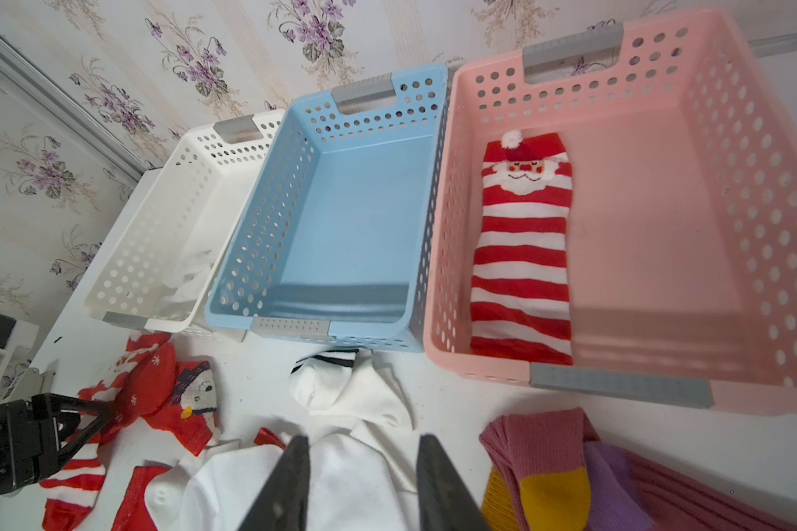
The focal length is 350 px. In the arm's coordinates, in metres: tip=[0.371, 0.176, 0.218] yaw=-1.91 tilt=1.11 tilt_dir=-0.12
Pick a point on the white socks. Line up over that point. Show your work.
White socks: at (341, 484)
Going straight down, the gripper lands at: (471, 491)
Error right in the image ≈ -0.099 m
Error up in the image ≈ 0.004 m
Image right, in the arm's axes = (cos(yaw), sin(yaw)) = (cos(-1.91), sin(-1.91)) = (-0.333, -0.943)
Image up, in the arm's axes = (-sin(yaw), cos(yaw)) = (0.943, -0.333)
Move = error right × image right + error up × image up = -0.099 × (-0.333, -0.943) + 0.004 × (0.943, -0.333) = (0.037, 0.092) m
New position = tip + move = (0.371, 0.176) + (0.037, 0.092) = (0.408, 0.268) m
Length of the move = √(0.037² + 0.092²) = 0.099 m
Lined up already (within 0.02 m)? 0.099 ≥ 0.02, so no
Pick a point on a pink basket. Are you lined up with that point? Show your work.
Pink basket: at (743, 217)
Going straight down, the gripper lands at: (471, 491)
Error right in the image ≈ 0.216 m
Error up in the image ≈ 0.151 m
Image right, in the arm's axes = (cos(yaw), sin(yaw)) = (cos(-1.91), sin(-1.91)) = (-0.333, -0.943)
Image up, in the arm's axes = (-sin(yaw), cos(yaw)) = (0.943, -0.333)
Move = error right × image right + error up × image up = 0.216 × (-0.333, -0.943) + 0.151 × (0.943, -0.333) = (0.070, -0.254) m
New position = tip + move = (0.371, 0.176) + (0.070, -0.254) = (0.441, -0.078) m
Length of the move = √(0.070² + (-0.254)²) = 0.263 m
Lined up (within 0.02 m)? 0.263 ≥ 0.02, so no
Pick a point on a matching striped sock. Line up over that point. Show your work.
Matching striped sock: at (520, 249)
Going straight down, the gripper lands at: (471, 491)
Error right in the image ≈ 0.075 m
Error up in the image ≈ 0.171 m
Image right, in the arm's axes = (cos(yaw), sin(yaw)) = (cos(-1.91), sin(-1.91)) = (-0.333, -0.943)
Image up, in the arm's axes = (-sin(yaw), cos(yaw)) = (0.943, -0.333)
Move = error right × image right + error up × image up = 0.075 × (-0.333, -0.943) + 0.171 × (0.943, -0.333) = (0.136, -0.128) m
New position = tip + move = (0.371, 0.176) + (0.136, -0.128) = (0.507, 0.048) m
Length of the move = √(0.136² + (-0.128)²) = 0.187 m
Lined up already (within 0.02 m)? 0.187 ≥ 0.02, so no
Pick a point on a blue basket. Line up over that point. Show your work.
Blue basket: at (266, 227)
Going straight down, the gripper lands at: (471, 491)
Error right in the image ≈ -0.186 m
Error up in the image ≈ 0.245 m
Image right, in the arm's axes = (cos(yaw), sin(yaw)) = (cos(-1.91), sin(-1.91)) = (-0.333, -0.943)
Image up, in the arm's axes = (-sin(yaw), cos(yaw)) = (0.943, -0.333)
Move = error right × image right + error up × image up = -0.186 × (-0.333, -0.943) + 0.245 × (0.943, -0.333) = (0.293, 0.094) m
New position = tip + move = (0.371, 0.176) + (0.293, 0.094) = (0.664, 0.270) m
Length of the move = √(0.293² + 0.094²) = 0.308 m
Lined up already (within 0.02 m)? 0.308 ≥ 0.02, so no
